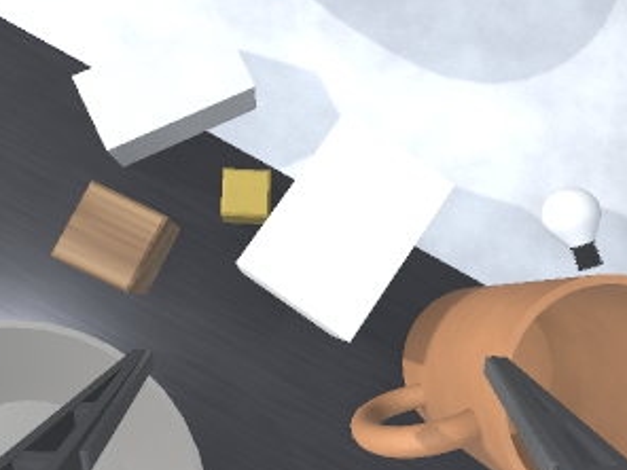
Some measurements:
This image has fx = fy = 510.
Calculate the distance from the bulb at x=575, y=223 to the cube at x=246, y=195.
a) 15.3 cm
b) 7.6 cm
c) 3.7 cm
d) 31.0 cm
a
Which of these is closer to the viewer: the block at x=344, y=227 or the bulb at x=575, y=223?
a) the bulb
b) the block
b
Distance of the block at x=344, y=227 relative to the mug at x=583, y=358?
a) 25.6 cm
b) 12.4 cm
b
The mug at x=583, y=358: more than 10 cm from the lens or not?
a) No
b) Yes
b
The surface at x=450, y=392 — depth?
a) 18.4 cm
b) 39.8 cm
a
